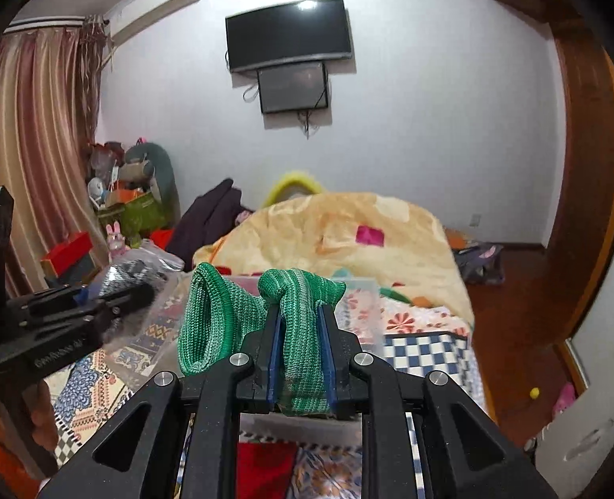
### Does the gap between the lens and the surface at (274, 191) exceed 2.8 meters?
No.

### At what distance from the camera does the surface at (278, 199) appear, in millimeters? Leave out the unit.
1581

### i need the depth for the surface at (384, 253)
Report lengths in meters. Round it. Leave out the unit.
0.63

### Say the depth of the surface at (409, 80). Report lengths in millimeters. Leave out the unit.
1118

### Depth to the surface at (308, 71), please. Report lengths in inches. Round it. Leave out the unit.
44

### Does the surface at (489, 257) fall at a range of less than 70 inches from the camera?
Yes.

